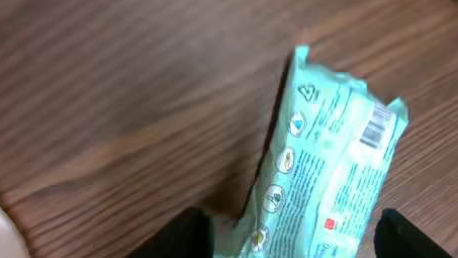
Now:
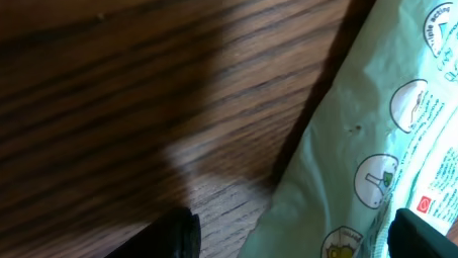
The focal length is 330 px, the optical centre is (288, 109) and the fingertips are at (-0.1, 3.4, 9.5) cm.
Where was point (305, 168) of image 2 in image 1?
[253, 204]
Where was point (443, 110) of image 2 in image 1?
[325, 165]
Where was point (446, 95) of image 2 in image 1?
[325, 156]
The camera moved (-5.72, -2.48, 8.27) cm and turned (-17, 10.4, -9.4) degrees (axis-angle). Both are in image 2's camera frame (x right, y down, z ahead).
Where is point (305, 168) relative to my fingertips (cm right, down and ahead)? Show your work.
Same point in image 1: (253, 204)
Lens distortion: small
With the camera's turn undone = (253, 204) rotated by (17, -10.4, 9.4) degrees = (186, 94)
Parallax in x = 186 − 305 = -119 px
Pixels from centre = 186 − 288 = -102 px
Depth = (focal length × move right − pixels from centre × move ahead) / parallax = (330 × (-5.72) − (-102) × 8.27) / (-119) = (-1887.6 − (-843.54)) / (-119) = -1044.06 / (-119) = 8.8 cm
Right of the camera = (x − centre x) × depth / focal length = (305 − 288) × 8.8 / 330 = 0.5 cm
Down from the camera = (y − centre y) × depth / focal length = (168 − 109) × 8.8 / 330 = 1.6 cm
From the fingertips = (right, down, depth) − fingertips = (0.5, 1.6, 8.8) − (-0.1, 3.4, 9.5) = (0.6, -1.8, -0.7) cm
Would the fingertips close on that exact spot? no
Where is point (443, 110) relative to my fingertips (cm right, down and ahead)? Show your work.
Same point in image 1: (325, 165)
Lens distortion: small
With the camera's turn undone = (325, 165) rotated by (17, -10.4, 9.4) degrees = (263, 67)
Parallax in x = 263 − 443 = -180 px
Pixels from centre = 263 − 288 = -25 px
Depth = (focal length × move right − pixels from centre × move ahead) / parallax = (330 × (-5.72) − (-25) × 8.27) / (-180) = (-1887.6 − (-206.75)) / (-180) = -1680.85 / (-180) = 9.3 cm
Right of the camera = (x − centre x) × depth / focal length = (443 − 288) × 9.3 / 330 = 4.4 cm
Down from the camera = (y − centre y) × depth / focal length = (110 − 109) × 9.3 / 330 = 0.0 cm
From the fingertips = (right, down, depth) − fingertips = (4.4, 0.0, 9.3) − (-0.1, 3.4, 9.5) = (4.5, -3.4, -0.2) cm
Would the fingertips close on that exact spot? no
